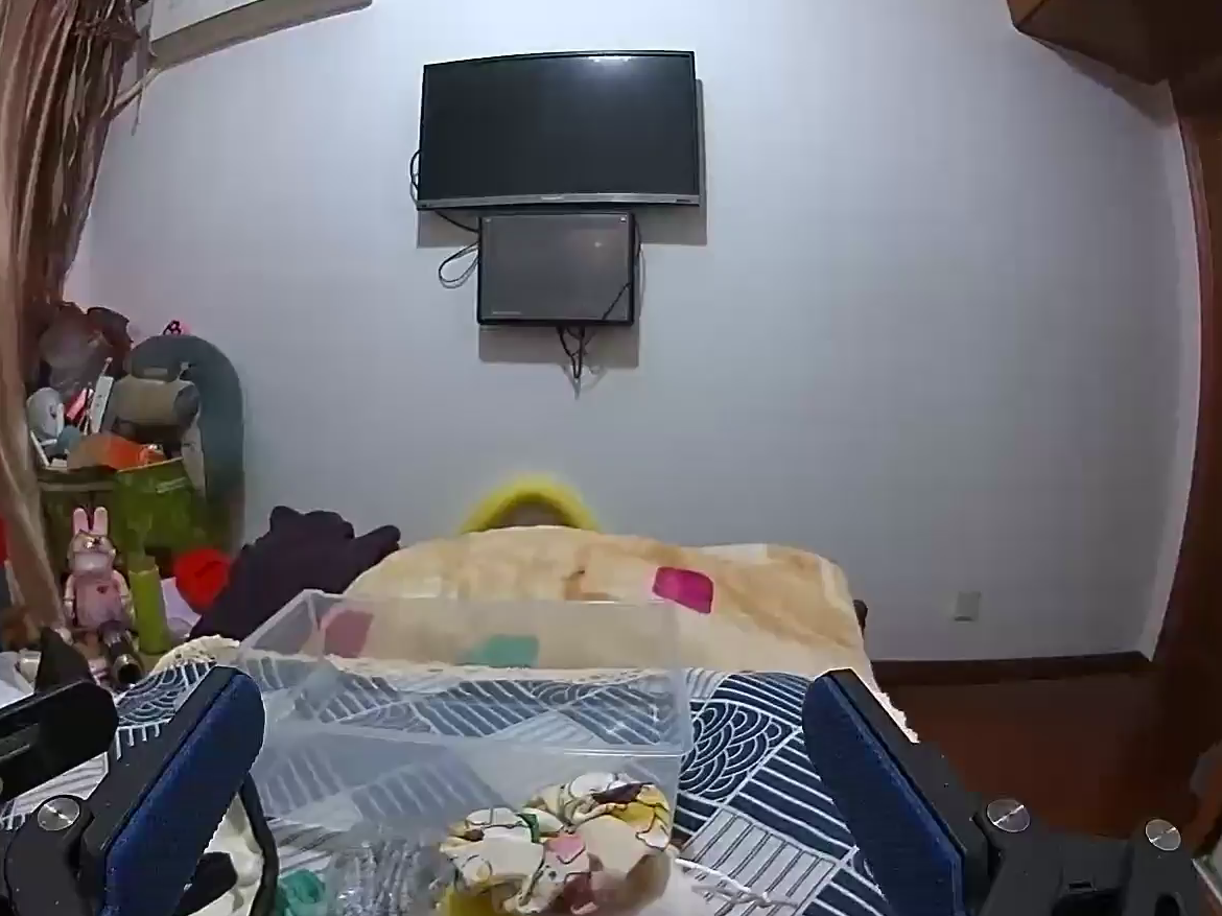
The range from the camera to the smaller screen at (557, 267) is 152.1 cm.
Between the floral cloth at (557, 841) and the smaller screen at (557, 267), the distance is 149.5 cm.
The width across the smaller screen at (557, 267) works out to 40.1 cm.
Along the camera's viewing axis, the folded cream blanket at (600, 567) is 89.9 cm out.
The camera is separated from the dark television at (560, 128) by 144.7 cm.
